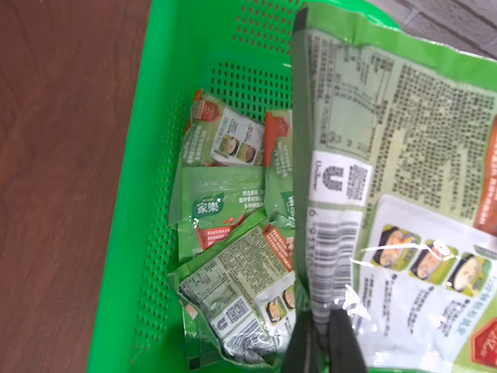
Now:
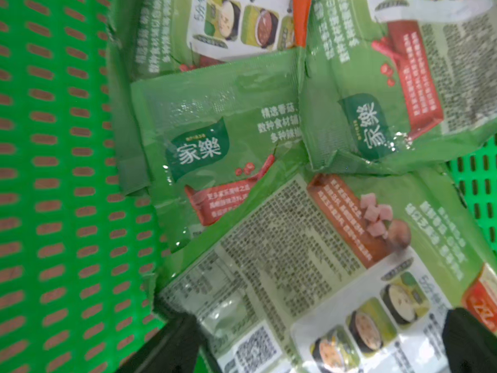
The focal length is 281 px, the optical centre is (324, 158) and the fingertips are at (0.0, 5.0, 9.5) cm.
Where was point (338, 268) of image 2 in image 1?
[276, 271]
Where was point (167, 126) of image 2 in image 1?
[195, 192]
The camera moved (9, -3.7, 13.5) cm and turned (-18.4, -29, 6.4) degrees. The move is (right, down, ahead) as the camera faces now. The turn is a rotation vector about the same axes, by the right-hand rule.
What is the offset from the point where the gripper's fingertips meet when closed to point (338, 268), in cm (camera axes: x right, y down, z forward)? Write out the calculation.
Same point in image 1: (276, 271)
Lens distortion: small
With the camera's turn undone = (276, 271) rotated by (18.4, 29, -6.4) degrees = (430, 173)
Parallax in y = 173 - 268 = -95 px
Pixels from centre = 173 - 158 = 15 px
Depth = (focal length * move down - pixels from centre * move ahead) / parallax = (281 * (-3.7) - 15 * 13.5) / (-95) = (-1039.7 - 202.5) / (-95) = -1242.2 / (-95) = 13.1 cm
Right of the camera: about 0.7 cm
Down from the camera: about 4.8 cm
From the fingertips = (right, down, depth) - fingertips = (0.7, 4.8, 13.1) - (0.0, 5.0, 9.5) = (0.7, -0.2, 3.6) cm
Would the fingertips close on that exact spot? no
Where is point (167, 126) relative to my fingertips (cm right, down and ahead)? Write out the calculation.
Same point in image 1: (195, 192)
Lens distortion: small
With the camera's turn undone = (195, 192) rotated by (18.4, 29, -6.4) degrees = (345, 105)
Parallax in x = 345 - 167 = 178 px
Pixels from centre = 345 - 324 = 21 px
Depth = (focal length * move right - pixels from centre * move ahead) / parallax = (281 * 9 - 21 * 13.5) / 178 = (2529 - 283.5) / 178 = 2245.5 / 178 = 12.6 cm
Right of the camera = (x - centre x) * depth / focal length = (167 - 324) * 12.6 / 281 = -7.0 cm
Down from the camera = (y - centre y) * depth / focal length = (126 - 158) * 12.6 / 281 = -1.4 cm
From the fingertips = (right, down, depth) - fingertips = (-7.0, -1.4, 12.6) - (0.0, 5.0, 9.5) = (-7.0, -6.4, 3.1) cm
Would the fingertips close on that exact spot? no
